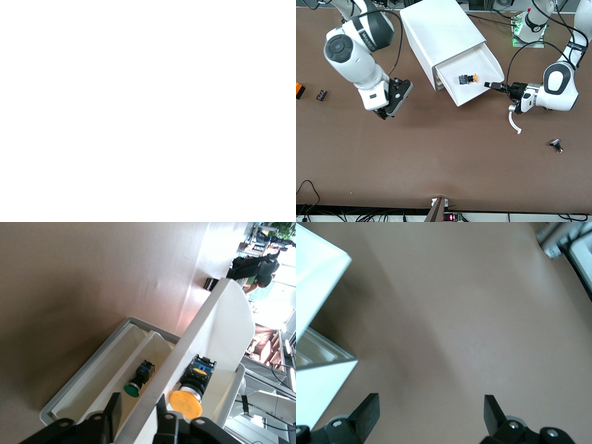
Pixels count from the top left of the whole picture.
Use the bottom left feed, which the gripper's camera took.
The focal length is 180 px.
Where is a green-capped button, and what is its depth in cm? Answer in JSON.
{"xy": [137, 379], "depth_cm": 40.8}
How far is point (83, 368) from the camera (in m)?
0.374
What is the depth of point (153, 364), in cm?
46.3
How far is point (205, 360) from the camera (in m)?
0.233
